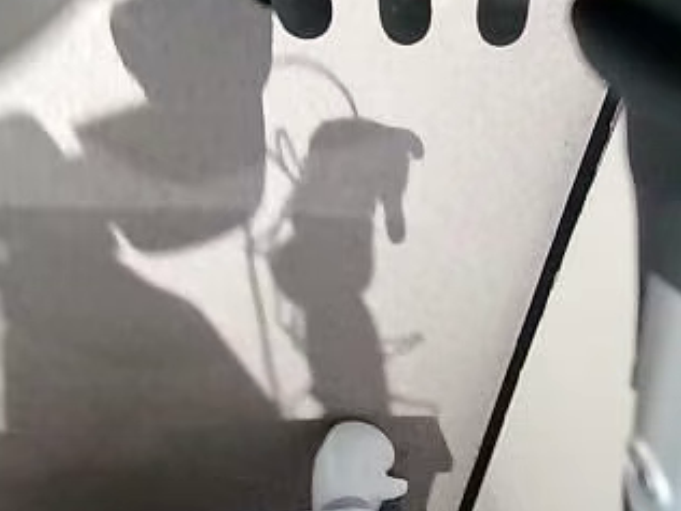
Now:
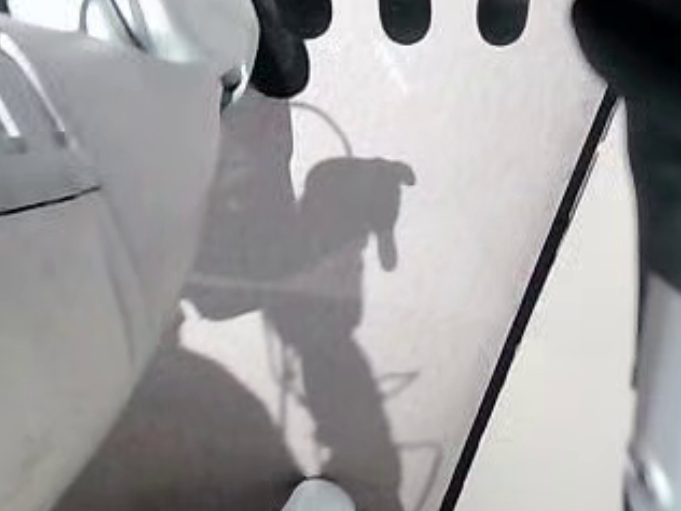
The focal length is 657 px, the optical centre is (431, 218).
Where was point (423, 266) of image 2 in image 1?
[451, 189]
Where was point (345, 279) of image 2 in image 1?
[368, 207]
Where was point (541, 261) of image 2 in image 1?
[578, 178]
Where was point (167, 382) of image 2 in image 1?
[187, 327]
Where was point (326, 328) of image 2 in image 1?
[351, 262]
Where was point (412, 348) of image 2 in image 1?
[444, 279]
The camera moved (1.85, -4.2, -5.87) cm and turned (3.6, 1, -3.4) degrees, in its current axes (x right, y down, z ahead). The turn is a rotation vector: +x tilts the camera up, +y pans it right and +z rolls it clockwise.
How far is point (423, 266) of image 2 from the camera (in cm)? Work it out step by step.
Same point in image 1: (451, 189)
Lens distortion: small
Corrected for the turn = (451, 189) rotated by (-3.6, -1, 3.4) degrees = (440, 231)
Shift in y = 231 − 266 = -35 px
Pixels from centre = 231 − 218 = 13 px
Depth = (focal length × move down − pixels from centre × move ahead) / shift = (657 × (-4.2) − 13 × (-5.87)) / (-35) = (-2759.4 − (-76.31)) / (-35) = -2683.09 / (-35) = 76.7 cm
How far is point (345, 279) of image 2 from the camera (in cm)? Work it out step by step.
Same point in image 1: (368, 207)
Lens distortion: small
Corrected for the turn = (368, 207) rotated by (-3.6, -1, 3.4) degrees = (356, 244)
Shift in y = 244 − 279 = -35 px
Pixels from centre = 244 − 218 = 26 px
Depth = (focal length × move down − pixels from centre × move ahead) / shift = (657 × (-4.2) − 26 × (-5.87)) / (-35) = (-2759.4 − (-152.62)) / (-35) = -2606.78 / (-35) = 74.5 cm
